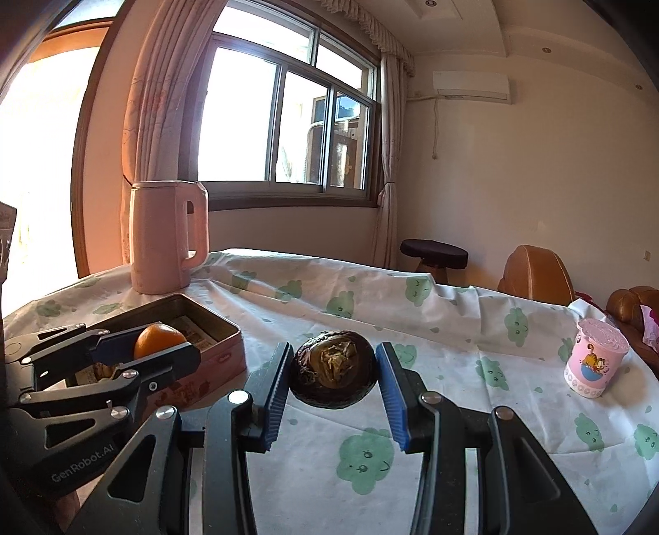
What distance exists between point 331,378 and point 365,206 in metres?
2.241

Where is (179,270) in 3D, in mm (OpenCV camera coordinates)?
(-297, -26, 428)

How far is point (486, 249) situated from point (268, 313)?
2295 millimetres

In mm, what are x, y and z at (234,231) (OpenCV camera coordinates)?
(-539, -288, 1301)

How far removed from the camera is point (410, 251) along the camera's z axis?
1.996 meters

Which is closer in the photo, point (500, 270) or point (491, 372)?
point (491, 372)

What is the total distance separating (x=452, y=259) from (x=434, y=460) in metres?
2.012

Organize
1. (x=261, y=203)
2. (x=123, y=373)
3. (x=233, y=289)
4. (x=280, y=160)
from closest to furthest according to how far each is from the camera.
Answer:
(x=123, y=373) < (x=233, y=289) < (x=261, y=203) < (x=280, y=160)

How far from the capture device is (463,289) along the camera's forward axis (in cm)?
38.5

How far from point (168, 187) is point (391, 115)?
220.3 centimetres

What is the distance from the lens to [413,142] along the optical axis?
2212 millimetres

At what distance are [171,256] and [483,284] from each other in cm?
244.0

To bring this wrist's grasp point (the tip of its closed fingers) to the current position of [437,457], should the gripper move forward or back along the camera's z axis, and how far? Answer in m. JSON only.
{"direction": "back", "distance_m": 0.080}

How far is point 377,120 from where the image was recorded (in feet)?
6.574

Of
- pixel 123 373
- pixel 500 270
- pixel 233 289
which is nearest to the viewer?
pixel 123 373

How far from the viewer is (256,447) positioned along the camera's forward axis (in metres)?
0.063

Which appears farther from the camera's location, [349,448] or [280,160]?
[280,160]

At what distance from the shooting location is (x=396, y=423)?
75 millimetres

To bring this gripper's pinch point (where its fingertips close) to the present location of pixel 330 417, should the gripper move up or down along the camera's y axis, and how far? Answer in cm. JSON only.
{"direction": "down", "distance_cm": 8.4}

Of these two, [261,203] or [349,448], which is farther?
[261,203]

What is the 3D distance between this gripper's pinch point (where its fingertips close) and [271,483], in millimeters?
115

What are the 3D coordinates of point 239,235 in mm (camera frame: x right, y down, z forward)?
(-522, -272, 1335)

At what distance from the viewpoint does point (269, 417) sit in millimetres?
71

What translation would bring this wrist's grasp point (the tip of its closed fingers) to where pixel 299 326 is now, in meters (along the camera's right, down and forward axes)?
(-0.047, 0.023, 0.220)

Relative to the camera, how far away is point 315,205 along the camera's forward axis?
1725 millimetres

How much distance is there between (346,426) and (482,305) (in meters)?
0.281

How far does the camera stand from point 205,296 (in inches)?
15.91
